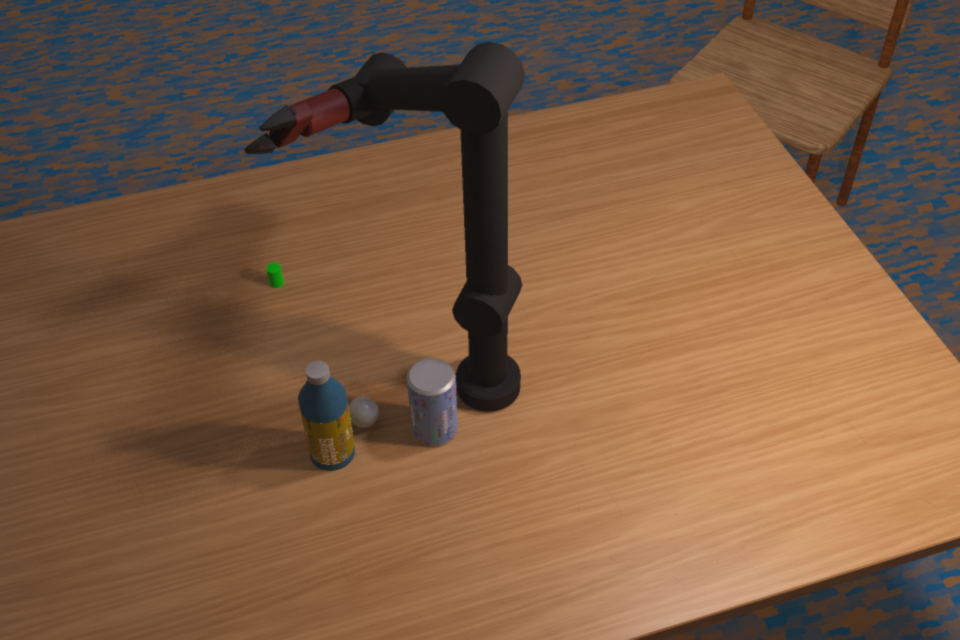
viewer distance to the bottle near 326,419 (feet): 4.7
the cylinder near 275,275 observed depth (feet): 5.7
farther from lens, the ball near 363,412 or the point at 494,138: ball near 363,412
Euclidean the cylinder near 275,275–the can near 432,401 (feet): 1.4
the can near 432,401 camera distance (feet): 4.8
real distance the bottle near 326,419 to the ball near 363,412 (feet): 0.4
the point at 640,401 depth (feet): 5.3
